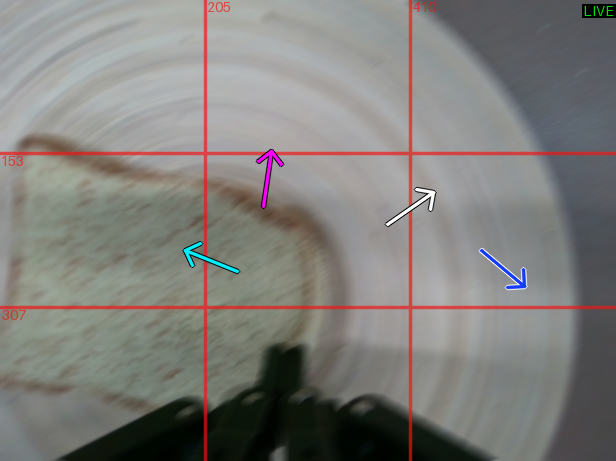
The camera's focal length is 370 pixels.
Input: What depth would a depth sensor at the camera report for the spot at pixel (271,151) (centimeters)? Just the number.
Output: 16.2
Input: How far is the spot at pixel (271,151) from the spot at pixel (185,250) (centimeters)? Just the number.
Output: 5.8
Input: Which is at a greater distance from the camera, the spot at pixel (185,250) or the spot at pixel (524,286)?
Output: spot at pixel (185,250)
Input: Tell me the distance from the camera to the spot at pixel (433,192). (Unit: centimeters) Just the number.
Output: 14.8
